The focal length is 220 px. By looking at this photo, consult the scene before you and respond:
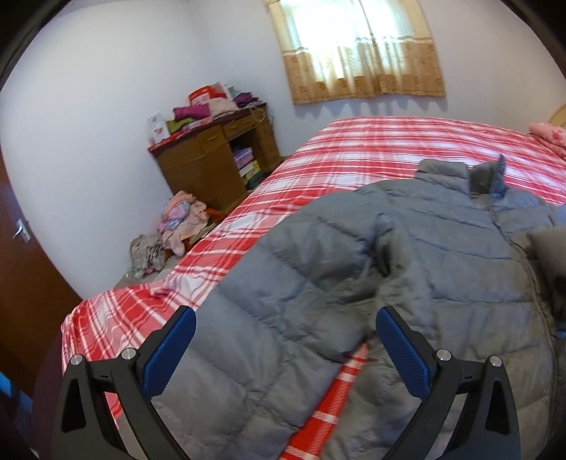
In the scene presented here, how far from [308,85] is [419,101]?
107.2 cm

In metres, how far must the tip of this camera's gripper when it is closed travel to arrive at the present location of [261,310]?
0.088

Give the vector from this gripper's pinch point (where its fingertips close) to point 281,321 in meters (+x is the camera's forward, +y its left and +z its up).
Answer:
(0.070, 0.003, -0.039)

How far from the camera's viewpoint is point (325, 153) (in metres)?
0.628

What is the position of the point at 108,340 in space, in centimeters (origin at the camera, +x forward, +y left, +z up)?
(24.2, 28.9, -15.7)

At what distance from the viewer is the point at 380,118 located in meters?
0.984

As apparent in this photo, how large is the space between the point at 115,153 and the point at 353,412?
1.907 metres

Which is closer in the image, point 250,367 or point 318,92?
point 250,367

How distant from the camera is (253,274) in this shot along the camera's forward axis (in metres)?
0.234

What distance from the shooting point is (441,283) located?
0.511 feet

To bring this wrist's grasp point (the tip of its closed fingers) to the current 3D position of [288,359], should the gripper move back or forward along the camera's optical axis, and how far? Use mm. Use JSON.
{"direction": "forward", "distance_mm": 42}

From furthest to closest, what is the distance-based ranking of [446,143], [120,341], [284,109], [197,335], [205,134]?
[284,109] → [205,134] → [446,143] → [120,341] → [197,335]

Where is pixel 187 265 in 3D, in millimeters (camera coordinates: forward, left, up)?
(361, 174, -38)

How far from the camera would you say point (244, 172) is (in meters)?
1.904

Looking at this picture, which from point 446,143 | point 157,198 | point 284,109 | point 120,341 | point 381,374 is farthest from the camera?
point 284,109

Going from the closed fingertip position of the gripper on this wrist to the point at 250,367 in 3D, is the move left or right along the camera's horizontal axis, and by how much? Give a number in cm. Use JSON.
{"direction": "left", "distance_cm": 3.0}

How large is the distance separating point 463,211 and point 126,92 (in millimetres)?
2148

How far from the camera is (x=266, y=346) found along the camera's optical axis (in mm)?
183

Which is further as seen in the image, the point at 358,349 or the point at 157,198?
the point at 157,198

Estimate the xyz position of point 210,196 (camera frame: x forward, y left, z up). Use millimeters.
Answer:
(1581, 571, 361)

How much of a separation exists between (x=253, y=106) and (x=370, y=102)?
3.682 feet

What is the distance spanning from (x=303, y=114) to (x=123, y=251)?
2.092 meters

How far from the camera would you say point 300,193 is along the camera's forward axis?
17.39 inches

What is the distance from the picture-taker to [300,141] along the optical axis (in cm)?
218.3

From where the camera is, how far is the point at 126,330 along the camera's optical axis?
0.810ft

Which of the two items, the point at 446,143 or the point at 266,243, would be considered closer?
the point at 266,243

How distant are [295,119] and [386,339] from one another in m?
2.357
